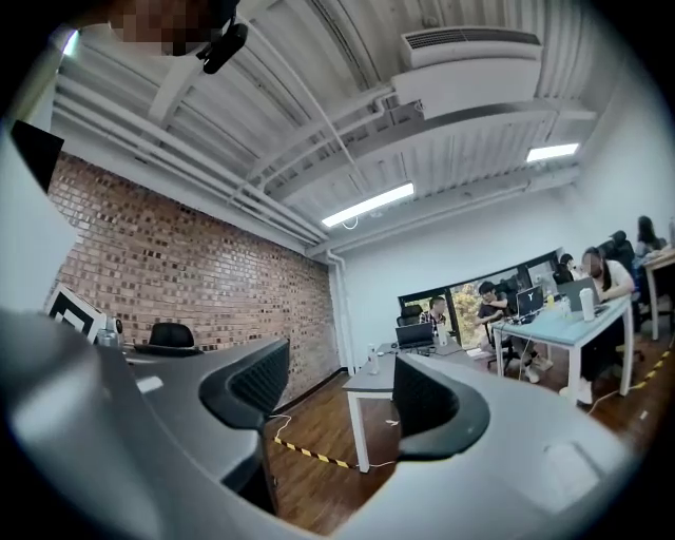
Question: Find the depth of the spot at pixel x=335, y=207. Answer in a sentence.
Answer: The picture puts the spot at pixel x=335, y=207 at a depth of 2.56 m.

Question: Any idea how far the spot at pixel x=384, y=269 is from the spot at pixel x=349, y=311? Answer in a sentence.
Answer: A string stretched from the spot at pixel x=384, y=269 to the spot at pixel x=349, y=311 would measure 1.03 m.

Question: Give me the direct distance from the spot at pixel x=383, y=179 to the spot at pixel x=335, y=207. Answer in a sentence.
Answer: Measured point to point, the spot at pixel x=383, y=179 and the spot at pixel x=335, y=207 are 0.88 m apart.

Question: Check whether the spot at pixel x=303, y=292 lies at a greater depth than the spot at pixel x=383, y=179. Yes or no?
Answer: Yes

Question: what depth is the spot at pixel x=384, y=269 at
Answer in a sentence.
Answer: The camera's distance to the spot at pixel x=384, y=269 comes out to 2.97 m.

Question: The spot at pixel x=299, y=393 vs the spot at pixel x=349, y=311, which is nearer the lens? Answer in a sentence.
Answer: Of the spot at pixel x=299, y=393 and the spot at pixel x=349, y=311, nearest the camera position is the spot at pixel x=299, y=393.

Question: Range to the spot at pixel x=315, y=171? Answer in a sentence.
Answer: The spot at pixel x=315, y=171 appears at a camera distance of 1.65 m.

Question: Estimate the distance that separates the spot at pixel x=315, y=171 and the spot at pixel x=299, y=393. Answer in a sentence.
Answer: The segment joining the spot at pixel x=315, y=171 and the spot at pixel x=299, y=393 has a length of 2.87 m.

